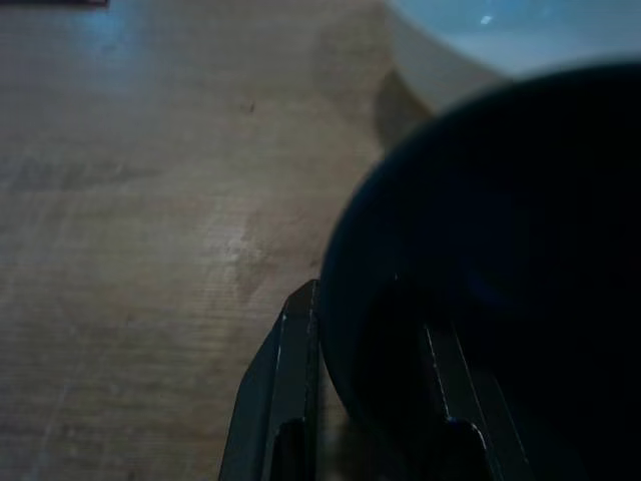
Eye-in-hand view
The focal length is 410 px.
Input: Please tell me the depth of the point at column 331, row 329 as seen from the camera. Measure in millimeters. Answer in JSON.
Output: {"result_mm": 84}
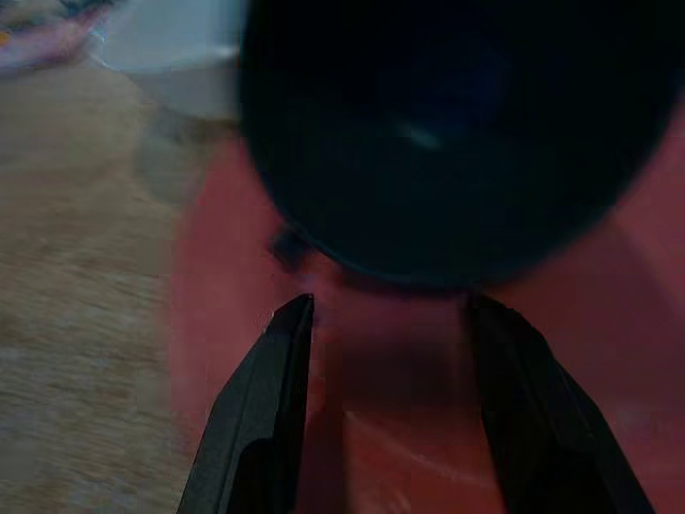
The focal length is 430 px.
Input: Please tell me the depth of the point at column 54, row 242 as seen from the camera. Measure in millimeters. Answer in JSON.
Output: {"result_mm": 201}
